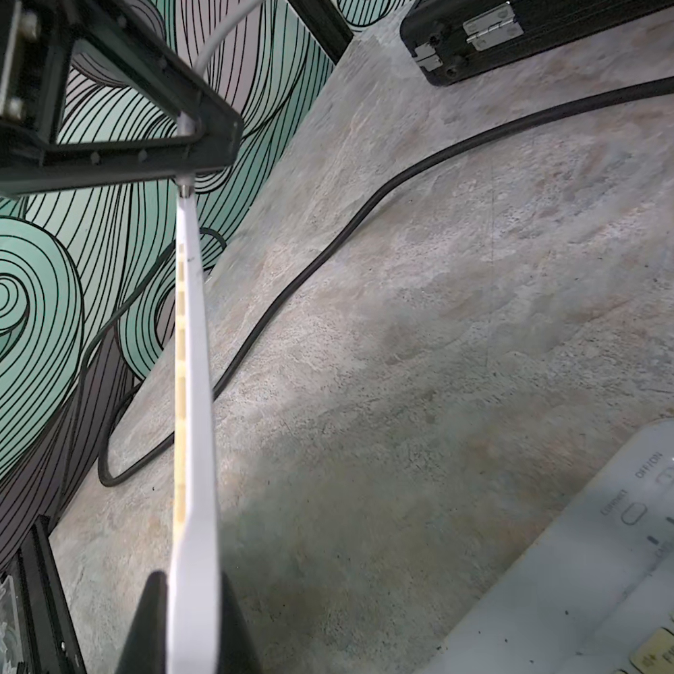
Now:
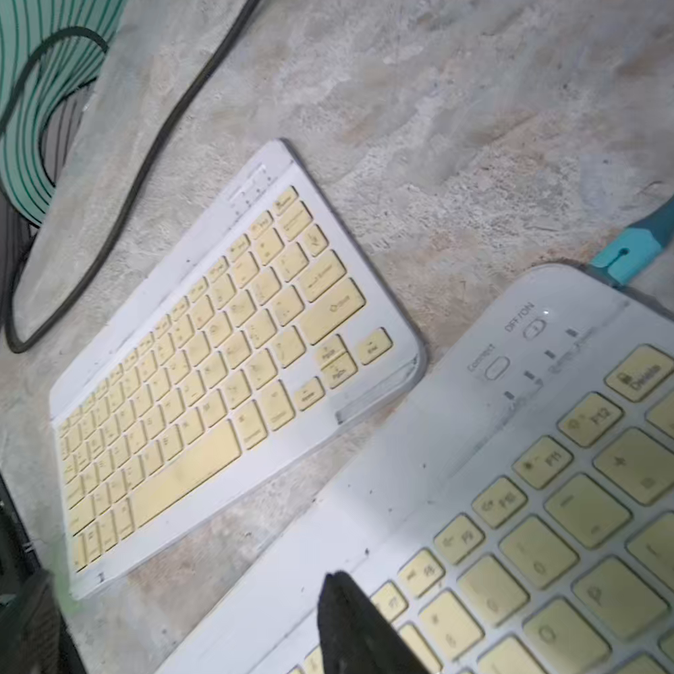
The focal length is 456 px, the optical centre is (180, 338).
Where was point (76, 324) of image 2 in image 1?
[172, 463]
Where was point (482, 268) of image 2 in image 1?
[600, 422]
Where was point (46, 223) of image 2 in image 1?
[150, 376]
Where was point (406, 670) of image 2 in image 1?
on the gripper
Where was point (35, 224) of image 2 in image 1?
[139, 377]
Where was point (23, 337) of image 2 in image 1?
[115, 473]
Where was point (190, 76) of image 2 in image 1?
[299, 267]
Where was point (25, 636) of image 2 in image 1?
on the gripper
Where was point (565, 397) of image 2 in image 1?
out of view
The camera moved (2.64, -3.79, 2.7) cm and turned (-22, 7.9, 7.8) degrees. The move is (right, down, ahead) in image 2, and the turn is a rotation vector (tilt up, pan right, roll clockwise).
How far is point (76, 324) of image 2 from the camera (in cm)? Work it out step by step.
Match in image 1: (172, 463)
Lens distortion: small, but non-square pixels can throw off triangulation
Estimated depth: about 37.0 cm
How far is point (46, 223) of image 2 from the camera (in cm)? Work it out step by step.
Match in image 1: (150, 376)
Lens distortion: small, but non-square pixels can throw off triangulation
Estimated depth: about 46.0 cm
